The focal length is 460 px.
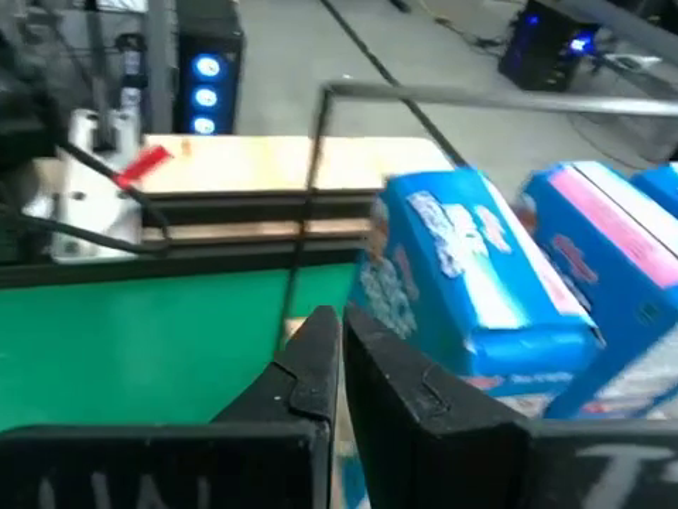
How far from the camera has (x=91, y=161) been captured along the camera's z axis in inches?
11.82

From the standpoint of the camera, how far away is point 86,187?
0.326 metres

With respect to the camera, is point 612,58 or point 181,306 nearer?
point 181,306

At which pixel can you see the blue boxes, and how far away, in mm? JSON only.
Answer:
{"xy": [464, 289], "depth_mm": 121}

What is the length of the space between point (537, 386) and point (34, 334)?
269 millimetres

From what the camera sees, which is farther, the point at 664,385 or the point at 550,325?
the point at 664,385

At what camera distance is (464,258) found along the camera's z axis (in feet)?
0.421

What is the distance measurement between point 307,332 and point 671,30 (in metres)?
3.542

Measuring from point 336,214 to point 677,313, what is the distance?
26.9 centimetres

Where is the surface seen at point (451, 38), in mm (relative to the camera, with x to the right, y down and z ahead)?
(814, -1575, 3400)

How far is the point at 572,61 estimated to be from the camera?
284.6cm

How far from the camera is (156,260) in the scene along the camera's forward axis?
0.300 metres

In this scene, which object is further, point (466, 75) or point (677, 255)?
point (466, 75)

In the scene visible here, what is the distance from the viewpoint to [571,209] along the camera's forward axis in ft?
0.541

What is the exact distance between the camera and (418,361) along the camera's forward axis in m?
0.077

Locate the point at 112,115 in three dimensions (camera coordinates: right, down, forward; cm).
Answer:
(-19.8, -12.2, 38.5)

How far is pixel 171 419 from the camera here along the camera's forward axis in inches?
9.56

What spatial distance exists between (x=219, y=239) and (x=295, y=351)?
258mm
